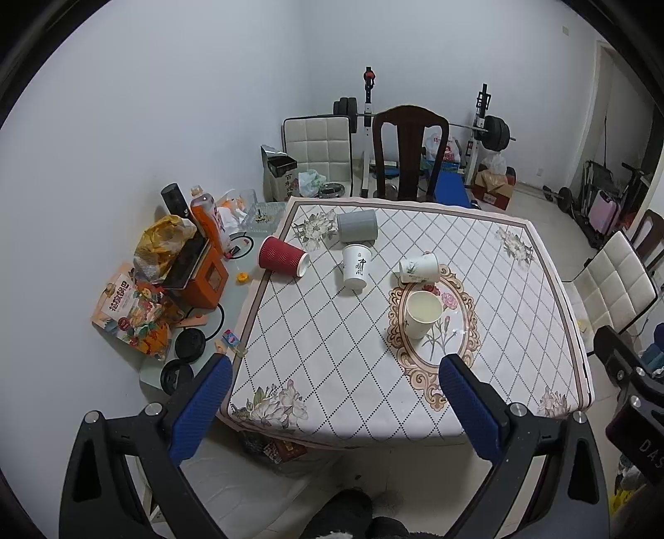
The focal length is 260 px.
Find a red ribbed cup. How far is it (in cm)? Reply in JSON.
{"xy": [282, 257], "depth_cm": 59.4}
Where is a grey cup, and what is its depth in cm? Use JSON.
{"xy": [357, 226], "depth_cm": 64.6}
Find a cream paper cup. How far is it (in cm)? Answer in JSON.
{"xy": [421, 315], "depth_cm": 45.6}
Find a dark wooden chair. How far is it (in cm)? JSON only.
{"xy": [409, 154], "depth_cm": 120.5}
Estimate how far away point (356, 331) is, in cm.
53.0
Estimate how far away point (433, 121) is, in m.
1.067
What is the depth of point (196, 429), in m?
0.071
